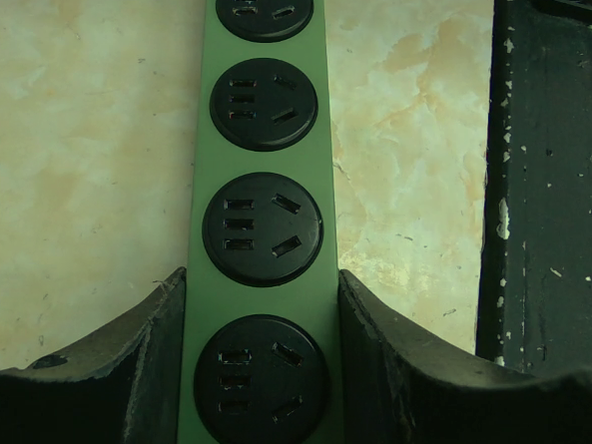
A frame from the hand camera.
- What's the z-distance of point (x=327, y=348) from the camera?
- 12.2 centimetres.
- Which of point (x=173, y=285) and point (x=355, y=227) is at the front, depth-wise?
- Point (x=173, y=285).
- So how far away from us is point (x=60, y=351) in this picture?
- 7.9 centimetres.
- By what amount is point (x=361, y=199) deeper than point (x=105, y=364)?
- 10.8 centimetres.
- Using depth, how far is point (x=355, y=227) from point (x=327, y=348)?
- 6.2 centimetres.
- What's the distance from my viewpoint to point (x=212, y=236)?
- 12.7 centimetres.
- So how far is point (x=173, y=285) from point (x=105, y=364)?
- 5.4 centimetres.
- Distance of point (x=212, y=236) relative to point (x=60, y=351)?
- 5.6 centimetres.
